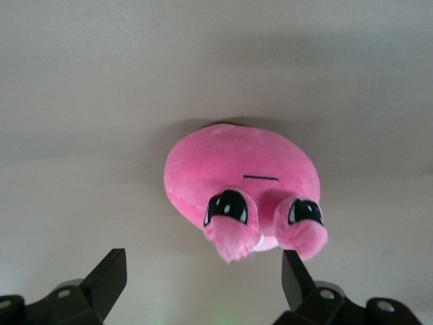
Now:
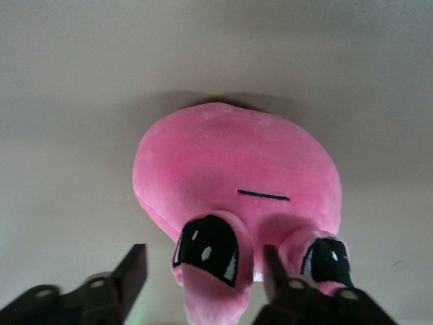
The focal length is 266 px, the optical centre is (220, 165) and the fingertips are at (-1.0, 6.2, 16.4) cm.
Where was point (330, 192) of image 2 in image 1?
[307, 176]
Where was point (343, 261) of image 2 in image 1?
[315, 211]
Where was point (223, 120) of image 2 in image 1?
[228, 133]
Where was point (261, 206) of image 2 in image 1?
[260, 184]
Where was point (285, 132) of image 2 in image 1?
[272, 138]
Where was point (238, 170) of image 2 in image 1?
[241, 162]
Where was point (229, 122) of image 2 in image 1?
[233, 133]
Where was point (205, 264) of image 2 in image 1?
[227, 214]
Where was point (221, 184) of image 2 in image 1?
[231, 172]
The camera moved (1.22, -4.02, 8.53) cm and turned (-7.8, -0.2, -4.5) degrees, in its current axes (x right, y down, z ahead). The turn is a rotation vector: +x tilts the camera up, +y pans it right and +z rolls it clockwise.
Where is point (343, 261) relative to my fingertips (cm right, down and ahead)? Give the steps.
Match in image 1: (315, 211)
Lens distortion: small
Without the rotation = (315, 211) rotated by (7.8, 0.2, 4.5) degrees = (312, 182)
Shift in y = 182 - 261 = -79 px
Pixels from centre = 182 - 165 = 17 px
Depth = (focal length · move down - pixels from centre · move ahead) / shift = (266 · (-4.02) - 17 · 8.53) / (-79) = (-1069.32 - 145.01) / (-79) = -1214.33 / (-79) = 15.4 cm
Right of the camera ≈ 7.2 cm
Down from the camera ≈ 5.7 cm
Offset = (right, down, depth) - fingertips = (7.2, 5.7, 15.4) - (-1.0, 6.2, 16.4) = (8.2, -0.5, -1.0) cm
If I closed now, would that point be between the fingertips? no
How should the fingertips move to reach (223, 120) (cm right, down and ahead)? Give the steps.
Match in image 1: (228, 133)
Lens distortion: small
Without the rotation = (228, 133) rotated by (7.8, 0.2, 4.5) degrees = (233, 96)
Shift in y = 96 - 120 = -24 px
Pixels from centre = 96 - 165 = -69 px
Depth = (focal length · move down - pixels from centre · move ahead) / shift = (266 · (-4.02) - (-69) · 8.53) / (-24) = (-1069.32 - (-588.57)) / (-24) = -480.75 / (-24) = 20.0 cm
Right of the camera = (x - centre x) · depth / focal length = (223 - 220) · 20.0 / 266 = 0.2 cm
Down from the camera = (y - centre y) · depth / focal length = (120 - 165) · 20.0 / 266 = -3.4 cm
Offset = (right, down, depth) - fingertips = (0.2, -3.4, 20.0) - (-1.0, 6.2, 16.4) = (1.2, -9.6, 3.6) cm
If I closed now, would that point be between the fingertips? no
